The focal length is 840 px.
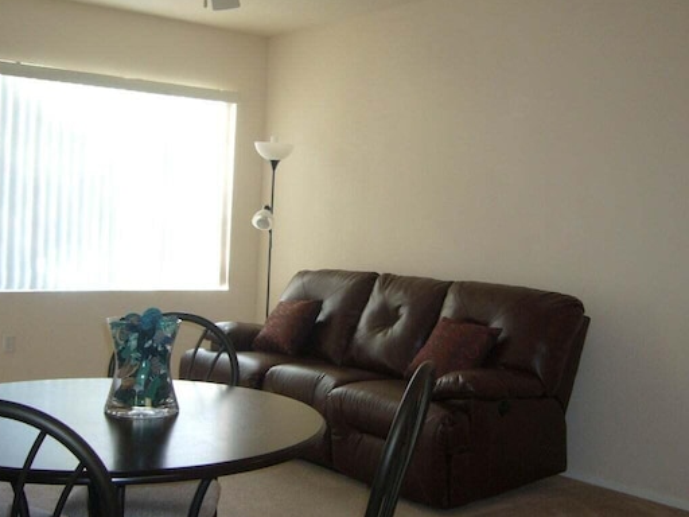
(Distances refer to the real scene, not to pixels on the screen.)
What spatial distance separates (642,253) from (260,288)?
3151 millimetres

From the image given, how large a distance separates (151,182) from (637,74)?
10.9ft

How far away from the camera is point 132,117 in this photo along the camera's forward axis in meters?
5.80

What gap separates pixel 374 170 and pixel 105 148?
1.84 meters

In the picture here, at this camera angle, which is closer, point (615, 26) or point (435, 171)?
point (615, 26)

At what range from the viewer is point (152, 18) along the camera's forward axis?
576 cm

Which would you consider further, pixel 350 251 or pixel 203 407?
pixel 350 251

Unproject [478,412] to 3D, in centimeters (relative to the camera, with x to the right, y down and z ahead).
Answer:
(58, 66, 365)

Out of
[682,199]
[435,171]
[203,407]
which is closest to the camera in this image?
[203,407]

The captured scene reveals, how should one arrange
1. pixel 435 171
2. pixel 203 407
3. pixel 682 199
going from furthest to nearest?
pixel 435 171
pixel 682 199
pixel 203 407

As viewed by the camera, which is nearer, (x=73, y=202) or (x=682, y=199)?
(x=682, y=199)

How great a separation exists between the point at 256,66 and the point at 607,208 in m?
3.13

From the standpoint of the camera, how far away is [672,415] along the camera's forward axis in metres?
3.93

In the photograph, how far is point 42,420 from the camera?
58.0 inches

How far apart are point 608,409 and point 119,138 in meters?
3.61

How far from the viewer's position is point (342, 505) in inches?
147

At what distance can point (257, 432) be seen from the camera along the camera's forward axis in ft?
6.66

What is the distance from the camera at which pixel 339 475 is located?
4.17m

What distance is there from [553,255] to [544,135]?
2.08ft

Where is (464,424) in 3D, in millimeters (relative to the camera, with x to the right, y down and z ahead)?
(510, 704, 3594)

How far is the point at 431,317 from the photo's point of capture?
4.51 m

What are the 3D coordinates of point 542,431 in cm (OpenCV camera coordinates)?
(93, 81, 397)

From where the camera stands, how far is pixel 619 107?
4152 mm
